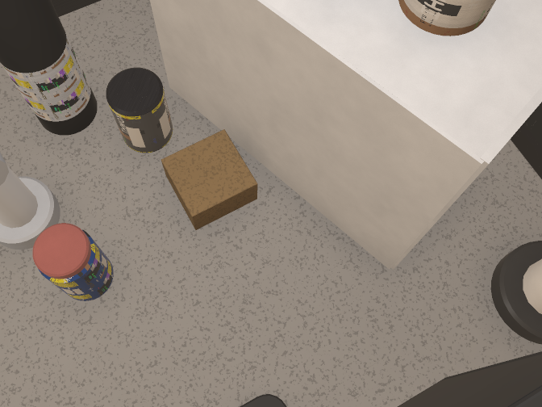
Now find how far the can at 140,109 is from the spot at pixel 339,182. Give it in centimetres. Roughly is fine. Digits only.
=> 27
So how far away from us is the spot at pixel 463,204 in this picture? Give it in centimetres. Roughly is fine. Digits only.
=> 80
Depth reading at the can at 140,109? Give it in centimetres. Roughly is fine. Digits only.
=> 71
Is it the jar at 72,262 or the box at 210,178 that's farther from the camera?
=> box
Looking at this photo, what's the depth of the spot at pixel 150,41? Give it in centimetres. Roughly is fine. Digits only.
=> 88
